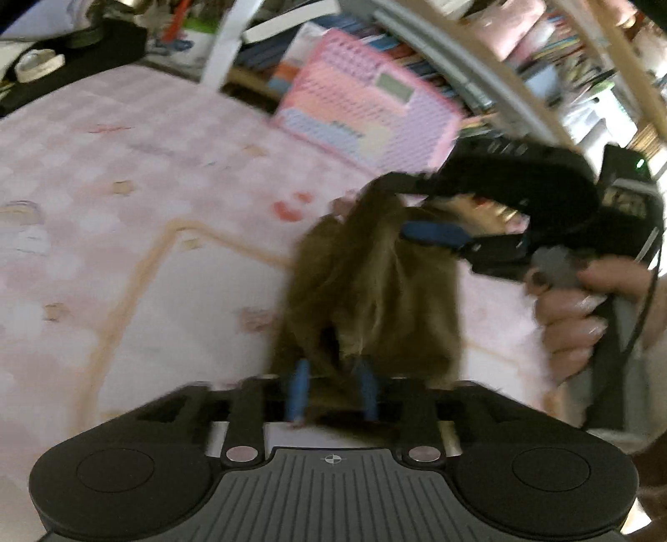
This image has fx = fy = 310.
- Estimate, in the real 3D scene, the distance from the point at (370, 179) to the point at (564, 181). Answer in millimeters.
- 418 millimeters
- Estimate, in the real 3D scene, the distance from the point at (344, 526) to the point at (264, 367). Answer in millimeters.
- 177 millimeters
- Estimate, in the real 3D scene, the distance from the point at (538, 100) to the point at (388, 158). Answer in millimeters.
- 322 millimeters
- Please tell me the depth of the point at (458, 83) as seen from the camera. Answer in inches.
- 17.4 inches
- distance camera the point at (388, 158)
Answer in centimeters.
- 51.5 centimeters
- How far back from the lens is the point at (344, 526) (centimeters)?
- 4.1 centimeters
